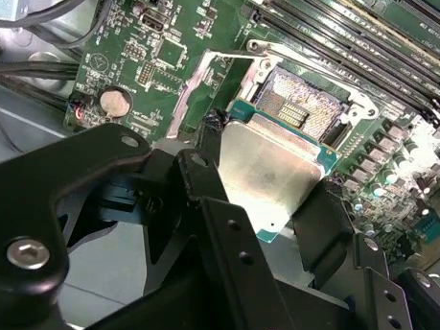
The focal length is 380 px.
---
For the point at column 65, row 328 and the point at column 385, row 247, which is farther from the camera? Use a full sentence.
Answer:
Out of the point at column 65, row 328 and the point at column 385, row 247, the one further from the camera is the point at column 385, row 247.
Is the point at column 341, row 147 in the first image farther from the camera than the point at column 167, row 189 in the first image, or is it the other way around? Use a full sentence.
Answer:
Of the pair the point at column 341, row 147 in the first image and the point at column 167, row 189 in the first image, the one farther out is the point at column 341, row 147 in the first image.
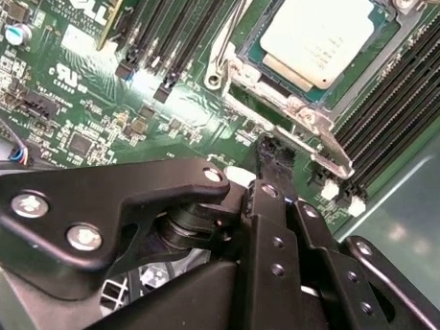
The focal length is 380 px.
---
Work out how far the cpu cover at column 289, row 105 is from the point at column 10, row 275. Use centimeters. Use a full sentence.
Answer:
The segment joining the cpu cover at column 289, row 105 and the point at column 10, row 275 has a length of 15.8 centimeters.
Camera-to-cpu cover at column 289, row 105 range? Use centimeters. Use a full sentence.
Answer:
From the viewpoint of this photo, the cpu cover at column 289, row 105 is 19.8 centimeters away.
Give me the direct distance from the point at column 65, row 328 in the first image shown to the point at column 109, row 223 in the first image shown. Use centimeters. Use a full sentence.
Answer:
In the real scene, the point at column 65, row 328 in the first image shown and the point at column 109, row 223 in the first image shown are separated by 4.8 centimeters, point to point.
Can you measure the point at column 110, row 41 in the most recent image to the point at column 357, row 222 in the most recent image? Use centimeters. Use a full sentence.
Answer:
The actual distance between the point at column 110, row 41 in the most recent image and the point at column 357, row 222 in the most recent image is close to 17.2 centimeters.
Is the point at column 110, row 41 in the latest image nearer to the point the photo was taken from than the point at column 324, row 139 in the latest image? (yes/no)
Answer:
Yes
